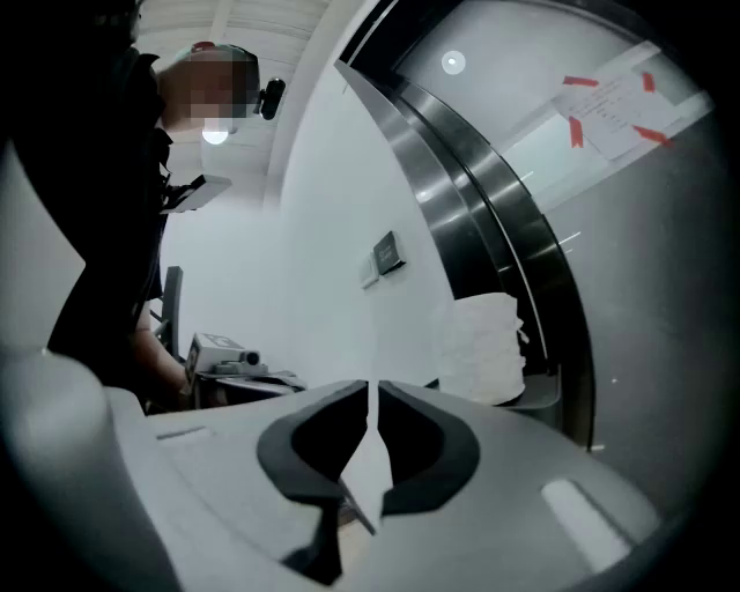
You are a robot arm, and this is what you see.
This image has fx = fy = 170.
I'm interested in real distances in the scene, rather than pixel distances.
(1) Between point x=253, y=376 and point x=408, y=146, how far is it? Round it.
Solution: 20 in
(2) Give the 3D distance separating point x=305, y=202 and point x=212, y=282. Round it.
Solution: 76 in
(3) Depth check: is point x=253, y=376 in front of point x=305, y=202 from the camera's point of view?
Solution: yes
